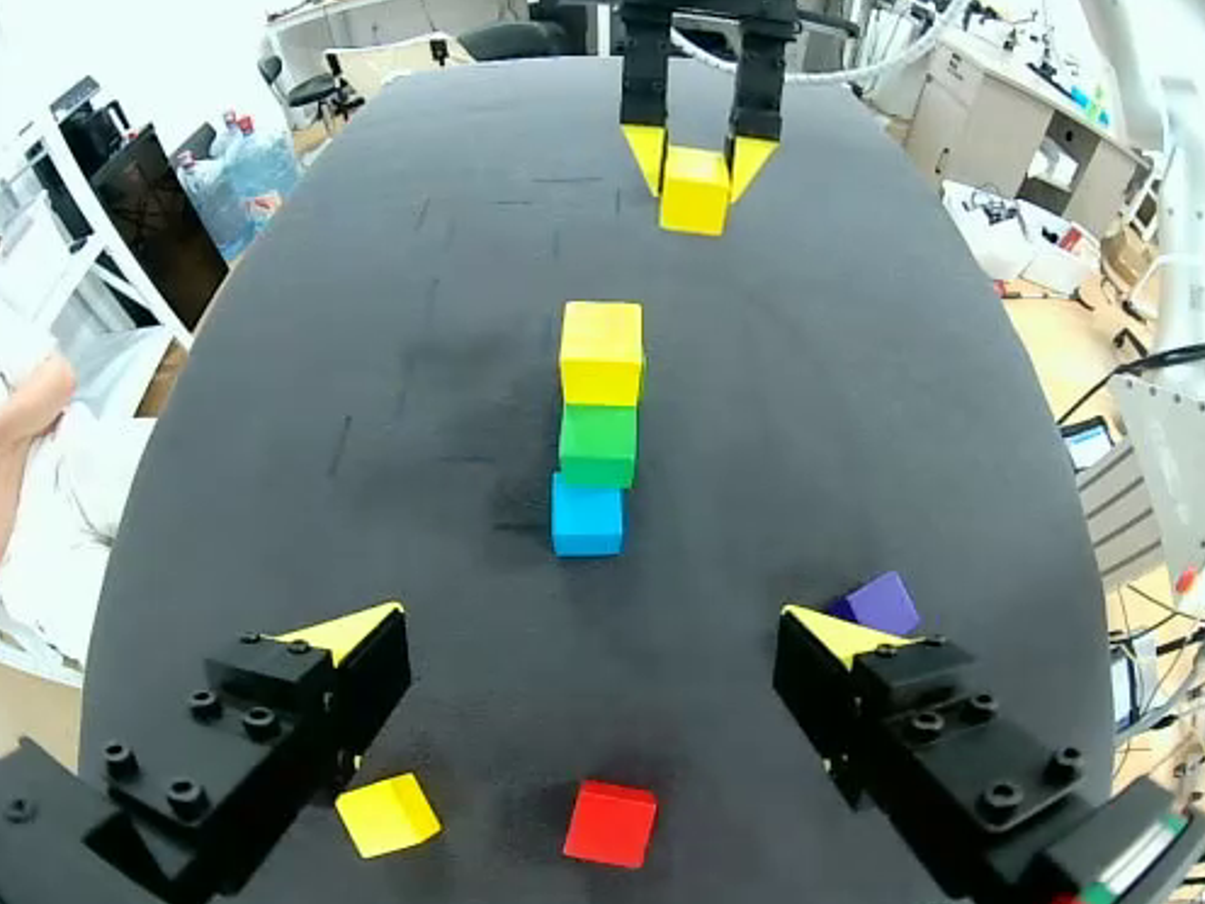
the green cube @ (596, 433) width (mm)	30
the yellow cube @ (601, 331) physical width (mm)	31
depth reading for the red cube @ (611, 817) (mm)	153
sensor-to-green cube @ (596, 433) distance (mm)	205
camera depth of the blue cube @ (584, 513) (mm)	219
